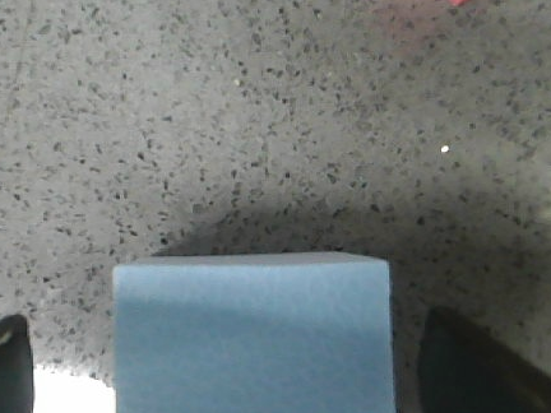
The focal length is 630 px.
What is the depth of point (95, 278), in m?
0.194
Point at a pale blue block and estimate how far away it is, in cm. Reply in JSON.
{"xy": [254, 358], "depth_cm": 13.5}
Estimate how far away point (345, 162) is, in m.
0.199
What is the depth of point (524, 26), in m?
0.204
